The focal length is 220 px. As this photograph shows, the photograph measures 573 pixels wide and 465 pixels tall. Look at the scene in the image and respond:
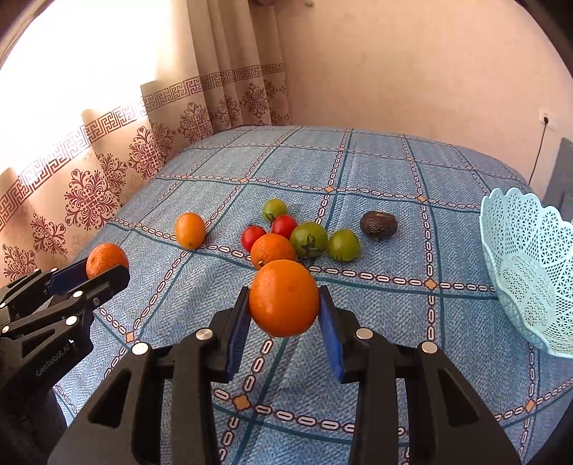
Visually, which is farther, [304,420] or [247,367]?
[247,367]

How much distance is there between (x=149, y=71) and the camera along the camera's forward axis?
0.399 metres

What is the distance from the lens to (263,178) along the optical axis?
31.6cm

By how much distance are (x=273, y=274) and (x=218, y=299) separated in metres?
0.105

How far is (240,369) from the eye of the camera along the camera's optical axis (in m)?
0.140

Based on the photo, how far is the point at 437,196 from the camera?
246 mm

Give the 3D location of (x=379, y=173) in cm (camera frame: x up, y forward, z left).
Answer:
(9.4, 29.8, -14.3)

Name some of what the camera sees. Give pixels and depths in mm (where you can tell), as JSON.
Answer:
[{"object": "mesh basket", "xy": [519, 233]}, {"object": "blue checked bedspread", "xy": [376, 304], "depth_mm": 166}]

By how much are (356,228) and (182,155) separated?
41.6 cm

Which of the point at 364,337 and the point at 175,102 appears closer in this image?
the point at 364,337

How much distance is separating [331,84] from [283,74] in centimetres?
24.2

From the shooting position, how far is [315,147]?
1.260 feet

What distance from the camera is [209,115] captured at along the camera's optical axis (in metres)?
0.587

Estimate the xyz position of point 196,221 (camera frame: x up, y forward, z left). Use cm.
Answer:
(1.6, 22.9, 9.6)

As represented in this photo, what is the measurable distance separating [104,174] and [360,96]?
108.2 centimetres

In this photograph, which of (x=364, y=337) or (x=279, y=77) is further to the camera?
(x=279, y=77)

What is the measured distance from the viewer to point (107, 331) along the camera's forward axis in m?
0.163

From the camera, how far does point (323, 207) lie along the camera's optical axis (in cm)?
26.0
